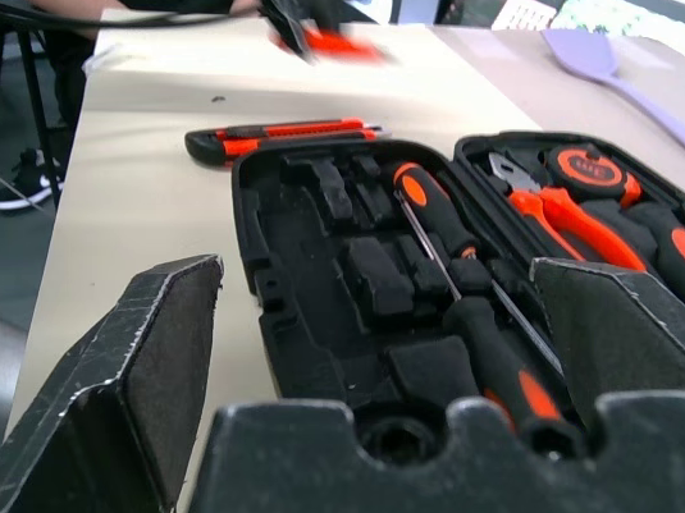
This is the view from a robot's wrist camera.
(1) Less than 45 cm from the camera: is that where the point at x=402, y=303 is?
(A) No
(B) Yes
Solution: B
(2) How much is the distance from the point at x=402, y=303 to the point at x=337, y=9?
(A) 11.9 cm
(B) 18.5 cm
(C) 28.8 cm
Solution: B
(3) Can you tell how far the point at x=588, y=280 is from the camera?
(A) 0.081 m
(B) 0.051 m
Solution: A
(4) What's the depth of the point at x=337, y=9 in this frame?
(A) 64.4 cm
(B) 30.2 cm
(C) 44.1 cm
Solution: B
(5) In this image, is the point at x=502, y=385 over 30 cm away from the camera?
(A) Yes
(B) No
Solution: B
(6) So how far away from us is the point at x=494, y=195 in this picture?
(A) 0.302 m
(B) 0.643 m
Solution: A
